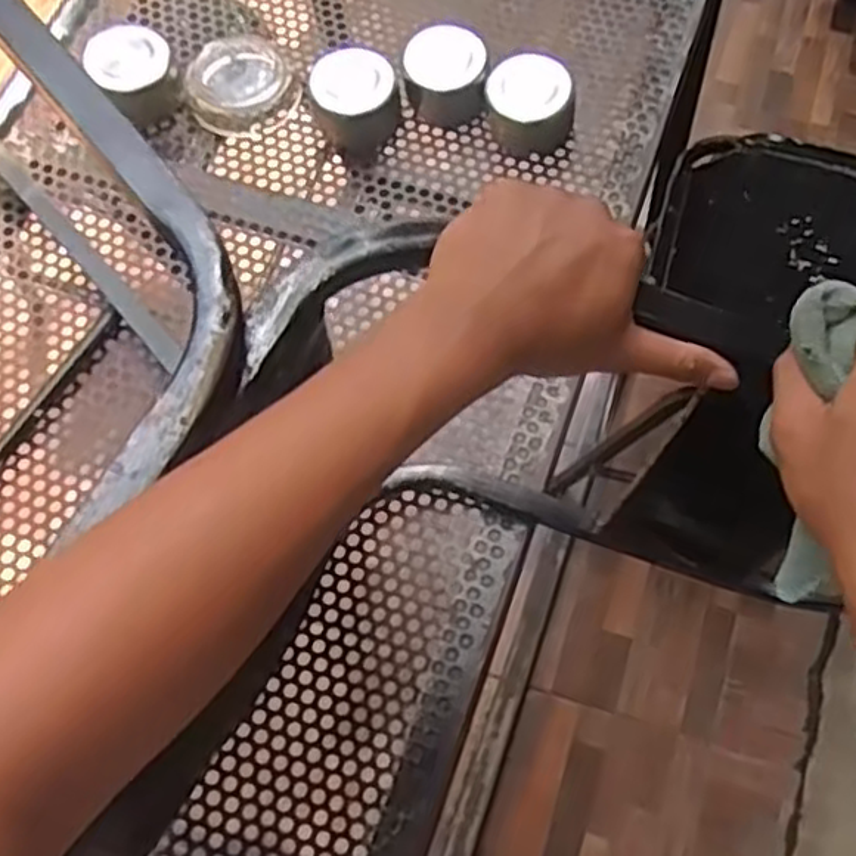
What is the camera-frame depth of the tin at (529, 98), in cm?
87.2
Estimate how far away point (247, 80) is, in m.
0.89
